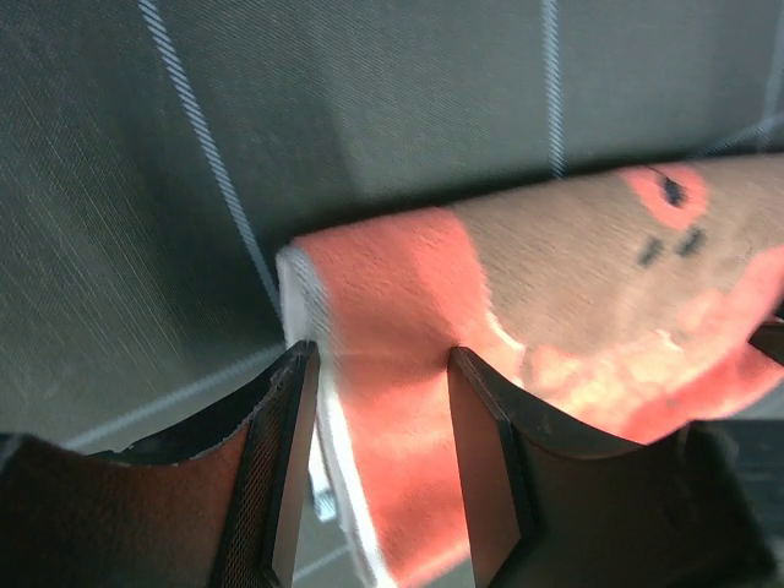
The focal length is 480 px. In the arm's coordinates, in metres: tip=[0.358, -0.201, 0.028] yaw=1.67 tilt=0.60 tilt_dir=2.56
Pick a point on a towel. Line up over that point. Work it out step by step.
Towel: pixel (616, 290)
Where the gripper would land: (382, 355)
Error right in the image: about 0.086 m
Error up in the image: about 0.012 m
Image right, in the arm's axes = (cos(yaw), sin(yaw)) = (cos(1.67), sin(1.67)) = (-0.099, 0.995)
Image up, in the arm's axes = (-sin(yaw), cos(yaw)) = (-0.995, -0.099)
Move = error right * image right + error up * image up = 0.086 * (-0.099, 0.995) + 0.012 * (-0.995, -0.099) = (-0.020, 0.084) m
Target = tip + move = (0.358, -0.201) + (-0.020, 0.084) = (0.338, -0.117) m
Length of the move = sqrt((-0.020)^2 + 0.084^2) = 0.086 m
Already lined up (within 0.02 m)? 0.086 >= 0.02, so no
